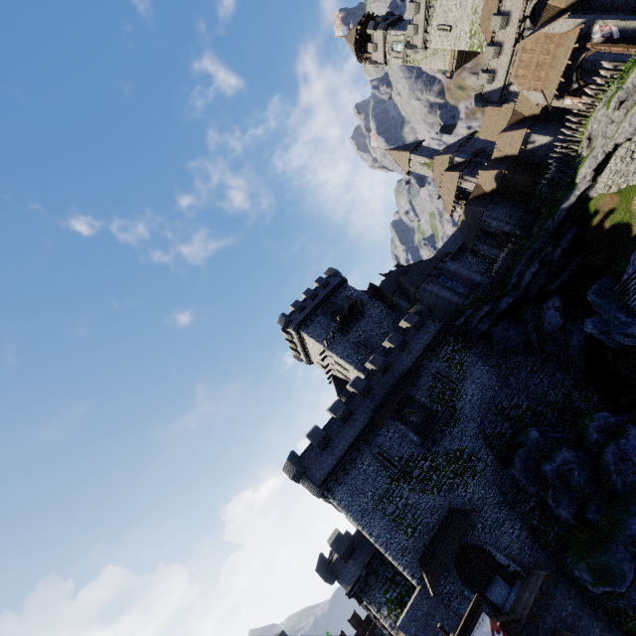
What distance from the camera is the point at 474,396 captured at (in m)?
28.4

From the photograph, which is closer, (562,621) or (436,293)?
(562,621)

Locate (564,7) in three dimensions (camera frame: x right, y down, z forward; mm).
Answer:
(22059, -27740, 28406)

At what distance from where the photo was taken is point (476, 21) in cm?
4600

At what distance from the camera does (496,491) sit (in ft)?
79.4

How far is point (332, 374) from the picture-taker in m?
46.4

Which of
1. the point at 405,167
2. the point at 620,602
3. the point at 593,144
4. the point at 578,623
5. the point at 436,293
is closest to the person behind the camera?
the point at 620,602

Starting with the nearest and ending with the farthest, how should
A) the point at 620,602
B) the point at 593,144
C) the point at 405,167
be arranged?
the point at 620,602
the point at 593,144
the point at 405,167

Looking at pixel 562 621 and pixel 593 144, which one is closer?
pixel 562 621

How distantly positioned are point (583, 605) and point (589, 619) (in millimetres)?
644

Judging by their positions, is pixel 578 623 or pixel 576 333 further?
pixel 576 333

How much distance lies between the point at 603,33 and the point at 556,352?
26237 mm

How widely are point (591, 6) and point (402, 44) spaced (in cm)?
3847

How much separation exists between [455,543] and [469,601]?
3289 millimetres

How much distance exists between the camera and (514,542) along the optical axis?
2238 centimetres

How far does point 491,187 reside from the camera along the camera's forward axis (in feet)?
124

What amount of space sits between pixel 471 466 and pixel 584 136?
27.5 metres

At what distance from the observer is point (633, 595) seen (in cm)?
1698

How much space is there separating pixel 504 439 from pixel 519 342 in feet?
29.7

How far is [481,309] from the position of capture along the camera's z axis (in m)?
31.3

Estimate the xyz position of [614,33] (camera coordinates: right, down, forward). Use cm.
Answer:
(2360, -2265, 2530)

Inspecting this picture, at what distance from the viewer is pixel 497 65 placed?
43.5 meters

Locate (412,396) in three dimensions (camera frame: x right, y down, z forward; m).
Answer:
(8.72, 7.17, 29.23)
